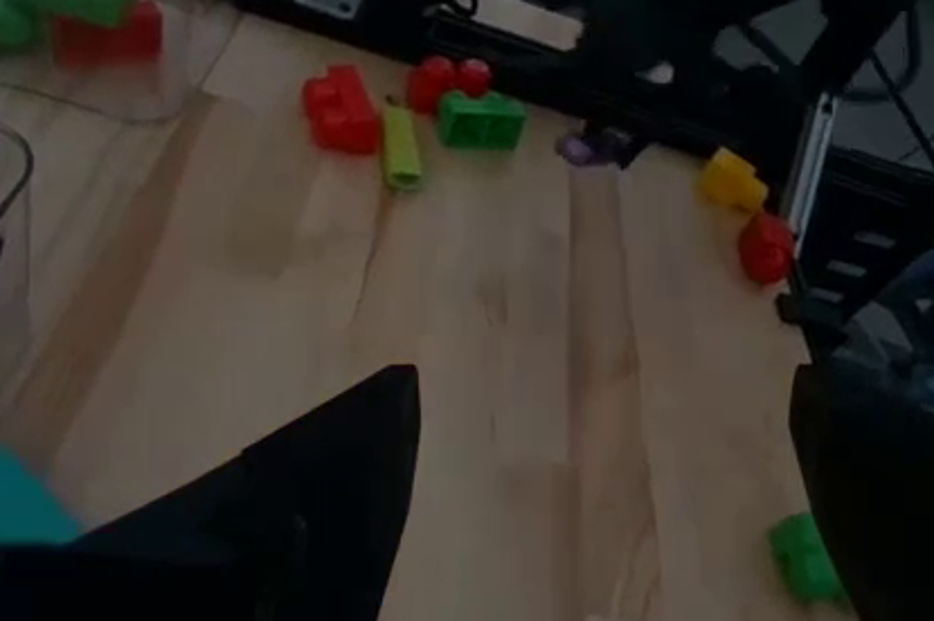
**Would nudging the chunky green block located at column 482, row 122 leftward in the camera's view give it more room from the red block located at column 336, row 104? Format: JSON**
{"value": "no"}

**Looking from the camera, should the label 'the chunky green block located at column 482, row 122 is on the left of the chunky yellow block located at column 732, row 190' be rejected? Format: JSON**
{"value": "no"}

**Which way, left or right in the camera's view, would the chunky yellow block located at column 732, row 190 move if kicked on the side turned toward the red block located at column 336, row 104? Format: JSON**
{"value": "right"}

